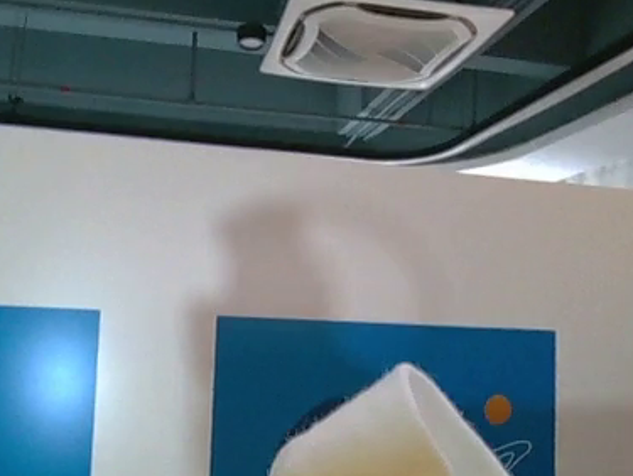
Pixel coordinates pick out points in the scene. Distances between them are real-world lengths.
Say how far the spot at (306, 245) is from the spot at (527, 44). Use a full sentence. The spot at (527, 44) lies at a distance from the spot at (306, 245) of about 3.404 m.
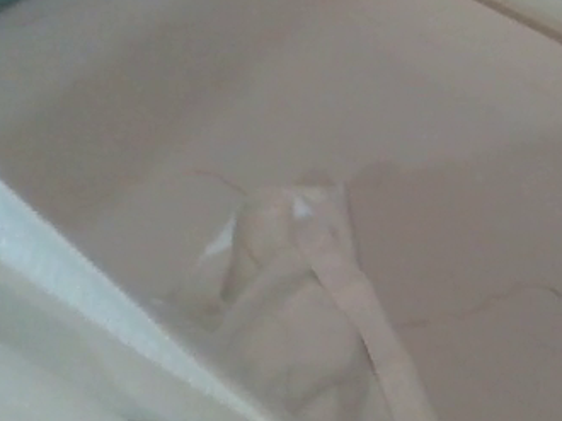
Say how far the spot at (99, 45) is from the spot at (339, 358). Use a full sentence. The spot at (339, 358) lies at a distance from the spot at (99, 45) of about 0.333 m.
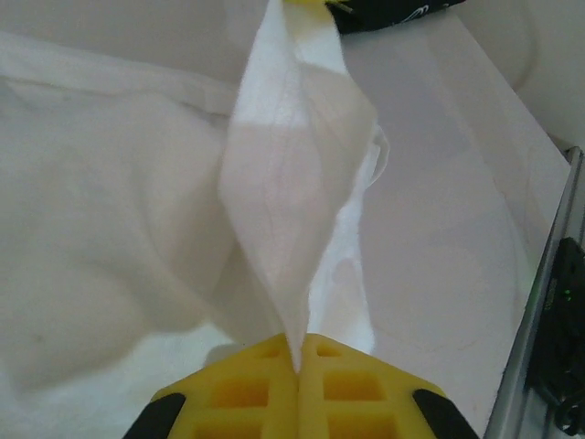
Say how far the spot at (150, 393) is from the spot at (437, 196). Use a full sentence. The spot at (437, 196) lies at a distance from the spot at (150, 393) of about 0.264 m.
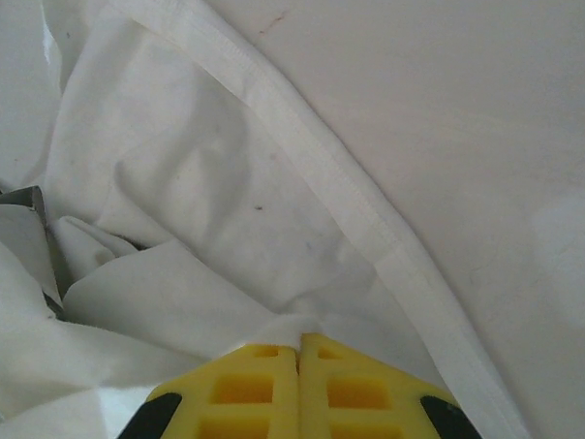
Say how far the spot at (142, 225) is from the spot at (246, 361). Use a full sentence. The spot at (246, 361) lies at a distance from the spot at (142, 225) of about 0.122 m.
